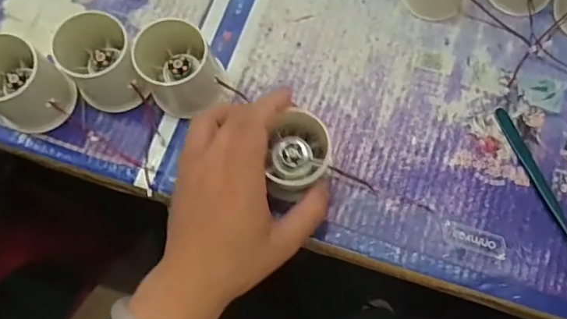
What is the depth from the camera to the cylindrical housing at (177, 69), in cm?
35.8
